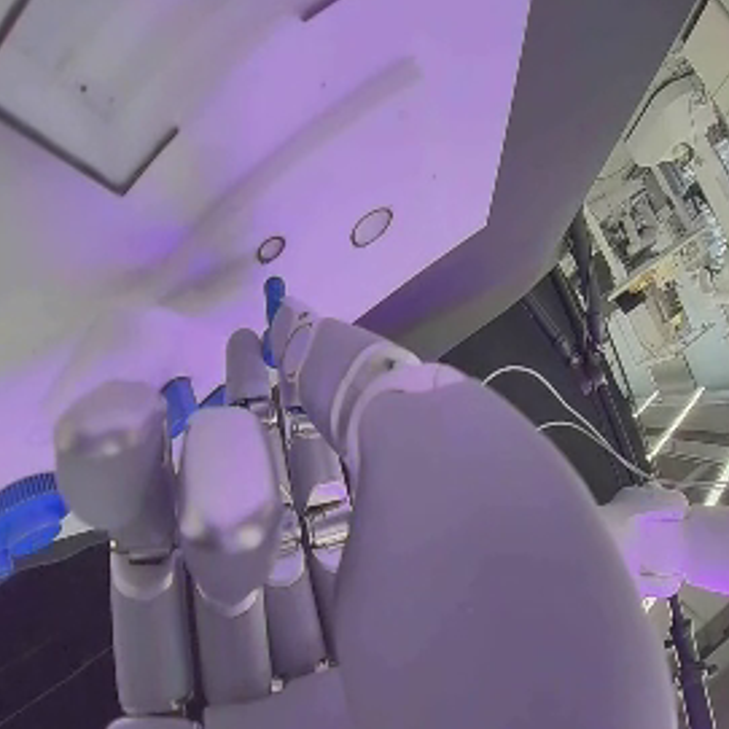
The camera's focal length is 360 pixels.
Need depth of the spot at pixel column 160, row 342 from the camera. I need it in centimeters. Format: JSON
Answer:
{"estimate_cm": 14.6}
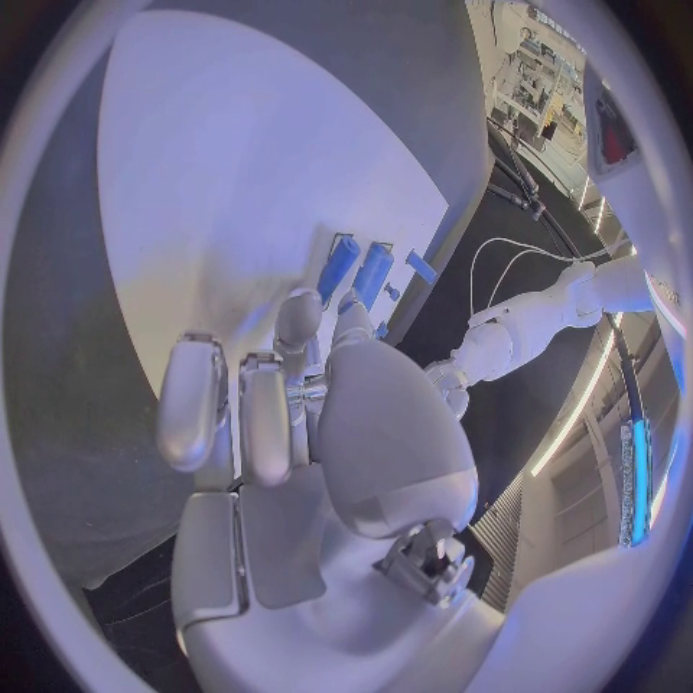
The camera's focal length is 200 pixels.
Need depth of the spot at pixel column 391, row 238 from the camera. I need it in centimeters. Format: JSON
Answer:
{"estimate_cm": 19.4}
